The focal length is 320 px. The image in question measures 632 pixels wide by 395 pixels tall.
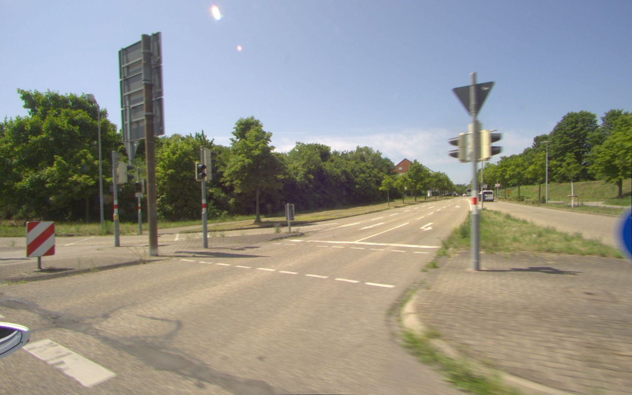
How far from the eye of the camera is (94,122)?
27835mm

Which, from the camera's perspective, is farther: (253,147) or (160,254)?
(253,147)

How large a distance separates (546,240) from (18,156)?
35.9 m

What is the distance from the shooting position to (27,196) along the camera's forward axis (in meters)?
26.7

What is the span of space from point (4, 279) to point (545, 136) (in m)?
98.2

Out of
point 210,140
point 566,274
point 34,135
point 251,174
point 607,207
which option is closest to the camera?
point 566,274

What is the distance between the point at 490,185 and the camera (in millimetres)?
78353

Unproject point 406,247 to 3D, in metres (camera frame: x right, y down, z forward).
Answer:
(3.05, 1.44, 10.90)

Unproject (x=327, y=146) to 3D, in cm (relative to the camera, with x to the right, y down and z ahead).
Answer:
(202, -1051, 6209)

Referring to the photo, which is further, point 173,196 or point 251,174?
point 173,196

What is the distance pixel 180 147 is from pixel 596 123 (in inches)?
2830

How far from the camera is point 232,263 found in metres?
8.43

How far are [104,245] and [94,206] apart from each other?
2051cm

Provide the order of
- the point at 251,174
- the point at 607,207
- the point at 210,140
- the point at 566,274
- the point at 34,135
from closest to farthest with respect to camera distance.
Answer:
the point at 566,274 < the point at 251,174 < the point at 34,135 < the point at 607,207 < the point at 210,140

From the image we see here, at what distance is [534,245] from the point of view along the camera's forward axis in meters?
9.80

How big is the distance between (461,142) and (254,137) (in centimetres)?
1962

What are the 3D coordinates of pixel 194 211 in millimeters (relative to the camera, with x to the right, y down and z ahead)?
(-12430, 812, 32877)

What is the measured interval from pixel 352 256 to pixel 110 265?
6241mm

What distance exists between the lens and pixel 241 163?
22.7 m

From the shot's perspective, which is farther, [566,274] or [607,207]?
[607,207]

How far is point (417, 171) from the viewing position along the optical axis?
66.6 metres

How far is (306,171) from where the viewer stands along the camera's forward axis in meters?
47.7

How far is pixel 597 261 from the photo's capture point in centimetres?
796
